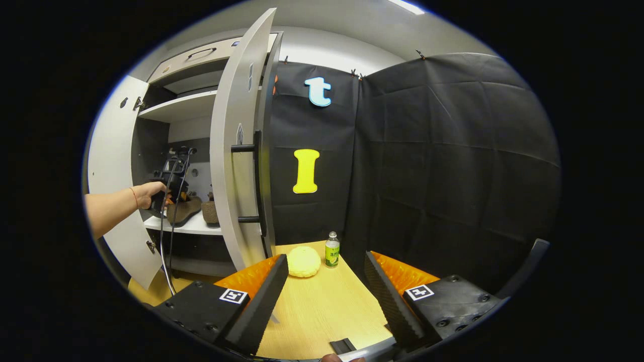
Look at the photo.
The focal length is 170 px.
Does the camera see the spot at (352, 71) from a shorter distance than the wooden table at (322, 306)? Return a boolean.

false

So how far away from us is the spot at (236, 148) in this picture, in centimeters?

16.0 centimeters

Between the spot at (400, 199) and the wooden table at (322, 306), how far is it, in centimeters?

74.5 centimeters

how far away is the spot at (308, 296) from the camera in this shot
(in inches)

20.5 inches

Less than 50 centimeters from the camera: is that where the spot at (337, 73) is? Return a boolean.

false

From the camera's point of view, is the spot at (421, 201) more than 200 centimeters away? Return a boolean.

false

